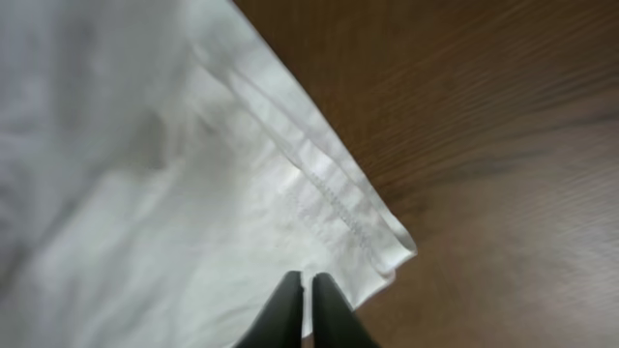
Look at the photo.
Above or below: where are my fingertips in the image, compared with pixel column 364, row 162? below
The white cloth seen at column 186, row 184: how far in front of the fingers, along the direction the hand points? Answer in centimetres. 10.4 cm
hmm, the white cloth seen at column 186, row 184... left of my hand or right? left
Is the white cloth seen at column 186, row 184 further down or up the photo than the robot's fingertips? up
